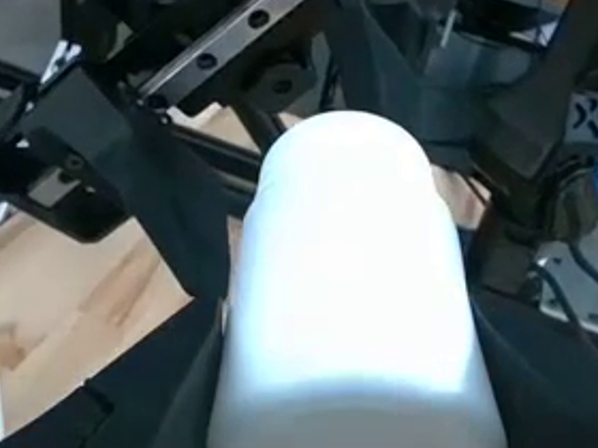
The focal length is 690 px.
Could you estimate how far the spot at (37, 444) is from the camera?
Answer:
6.3 cm
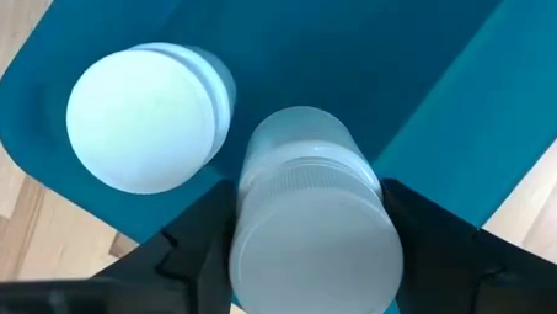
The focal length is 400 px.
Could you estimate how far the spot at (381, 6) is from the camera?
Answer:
16.2 cm
